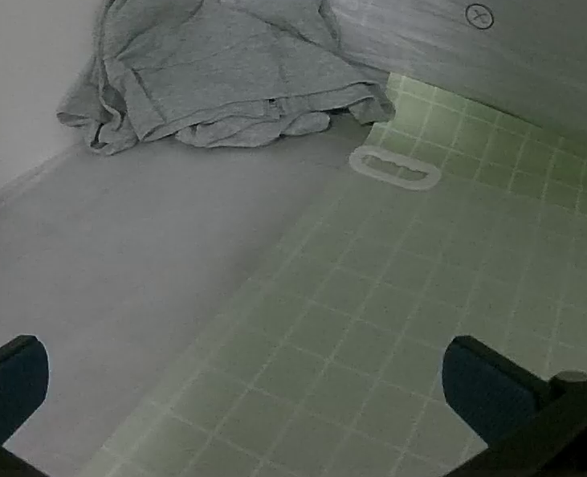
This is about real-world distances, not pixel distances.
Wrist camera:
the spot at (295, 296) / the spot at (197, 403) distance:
13 cm
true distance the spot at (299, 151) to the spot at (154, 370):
32 cm
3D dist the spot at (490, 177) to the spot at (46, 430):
49 cm
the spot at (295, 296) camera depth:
48 cm
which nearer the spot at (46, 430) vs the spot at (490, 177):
the spot at (46, 430)
